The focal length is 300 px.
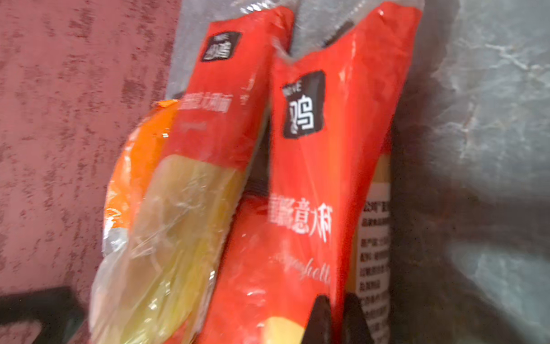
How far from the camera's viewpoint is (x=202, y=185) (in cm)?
19.0

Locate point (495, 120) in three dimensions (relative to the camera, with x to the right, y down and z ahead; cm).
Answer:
(7.4, -1.6, 9.0)

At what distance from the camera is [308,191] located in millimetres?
110

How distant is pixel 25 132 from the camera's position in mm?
482

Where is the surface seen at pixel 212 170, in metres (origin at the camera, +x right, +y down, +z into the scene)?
(-0.035, -0.002, 0.189)

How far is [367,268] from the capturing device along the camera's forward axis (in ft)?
0.329

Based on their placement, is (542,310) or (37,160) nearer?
(542,310)

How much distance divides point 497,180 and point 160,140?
25.8cm

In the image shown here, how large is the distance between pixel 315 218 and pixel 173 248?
11.0cm

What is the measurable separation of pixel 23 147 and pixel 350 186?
1.754 ft

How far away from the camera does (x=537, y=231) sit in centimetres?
8.0

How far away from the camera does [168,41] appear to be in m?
0.537

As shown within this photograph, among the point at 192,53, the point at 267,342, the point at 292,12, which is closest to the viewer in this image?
the point at 267,342

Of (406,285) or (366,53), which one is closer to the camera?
(366,53)

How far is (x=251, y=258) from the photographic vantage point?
173 mm

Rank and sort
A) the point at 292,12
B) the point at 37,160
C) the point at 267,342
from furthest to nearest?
the point at 37,160, the point at 292,12, the point at 267,342

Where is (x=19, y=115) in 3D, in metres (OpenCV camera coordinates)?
(-0.335, -0.074, 0.476)

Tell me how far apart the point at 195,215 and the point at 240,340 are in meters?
0.065

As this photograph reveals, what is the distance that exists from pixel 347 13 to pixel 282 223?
0.111 meters

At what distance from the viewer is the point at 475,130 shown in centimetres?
9.6

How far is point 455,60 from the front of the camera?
0.336ft

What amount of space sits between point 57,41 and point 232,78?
1.327ft

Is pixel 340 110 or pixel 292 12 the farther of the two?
pixel 292 12
